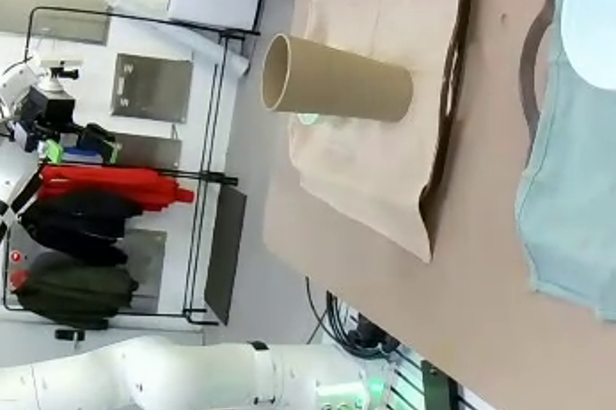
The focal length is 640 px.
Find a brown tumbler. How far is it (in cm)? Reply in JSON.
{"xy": [309, 77], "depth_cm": 64.2}
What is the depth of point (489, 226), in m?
0.569
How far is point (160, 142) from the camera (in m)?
4.230
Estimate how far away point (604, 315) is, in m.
0.427
